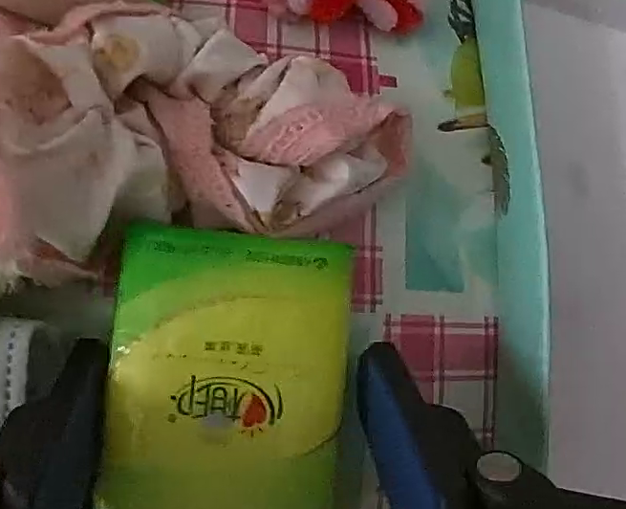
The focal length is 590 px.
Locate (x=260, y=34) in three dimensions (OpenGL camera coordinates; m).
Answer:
(-0.013, 0.058, -0.149)

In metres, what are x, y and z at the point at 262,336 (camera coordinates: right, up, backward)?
(-0.009, -0.015, -0.108)

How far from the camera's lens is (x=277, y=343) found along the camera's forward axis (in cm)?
10.8

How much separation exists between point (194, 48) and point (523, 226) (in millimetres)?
83

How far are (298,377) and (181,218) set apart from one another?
38 mm

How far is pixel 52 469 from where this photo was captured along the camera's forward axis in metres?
0.08

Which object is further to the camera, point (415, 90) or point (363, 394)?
point (415, 90)

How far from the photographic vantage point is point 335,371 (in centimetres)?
11.0

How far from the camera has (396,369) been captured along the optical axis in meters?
0.11

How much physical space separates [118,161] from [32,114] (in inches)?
0.71

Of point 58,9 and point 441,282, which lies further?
point 441,282

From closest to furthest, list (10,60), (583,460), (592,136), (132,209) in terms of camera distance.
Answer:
(10,60), (132,209), (583,460), (592,136)

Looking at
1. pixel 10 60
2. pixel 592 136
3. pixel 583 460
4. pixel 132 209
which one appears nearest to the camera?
pixel 10 60

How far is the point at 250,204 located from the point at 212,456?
0.05m

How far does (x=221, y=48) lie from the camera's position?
117 millimetres

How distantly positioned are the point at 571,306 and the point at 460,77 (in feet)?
0.23

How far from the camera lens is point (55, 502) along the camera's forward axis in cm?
7.7

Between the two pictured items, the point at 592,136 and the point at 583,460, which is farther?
the point at 592,136

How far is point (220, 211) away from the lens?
0.11 meters

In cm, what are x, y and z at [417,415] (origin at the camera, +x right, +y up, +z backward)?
(1.8, -2.8, -9.8)

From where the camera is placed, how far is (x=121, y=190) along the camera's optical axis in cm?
10.3

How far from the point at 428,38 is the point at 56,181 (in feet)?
0.38

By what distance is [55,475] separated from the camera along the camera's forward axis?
7.8 cm
